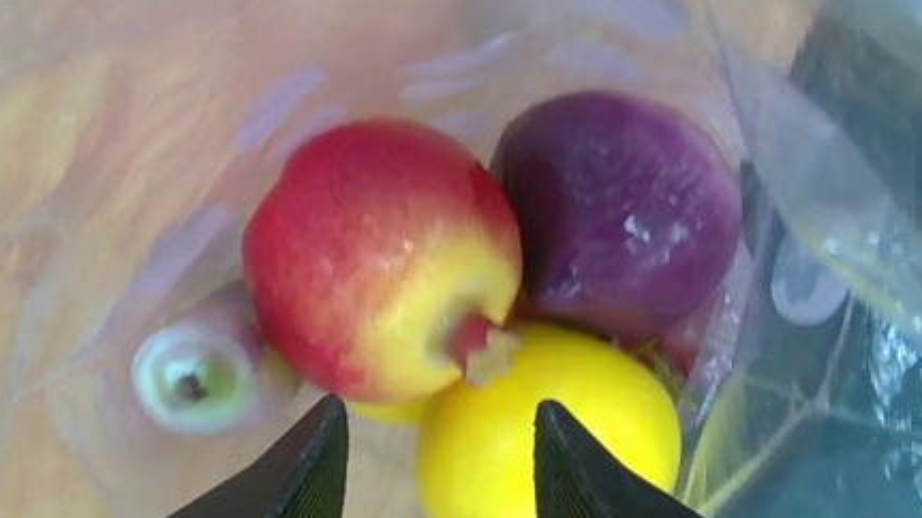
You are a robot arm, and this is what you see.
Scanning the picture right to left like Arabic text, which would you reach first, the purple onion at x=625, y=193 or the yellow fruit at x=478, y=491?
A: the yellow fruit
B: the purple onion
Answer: B
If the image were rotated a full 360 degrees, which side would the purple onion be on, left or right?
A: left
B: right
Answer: B
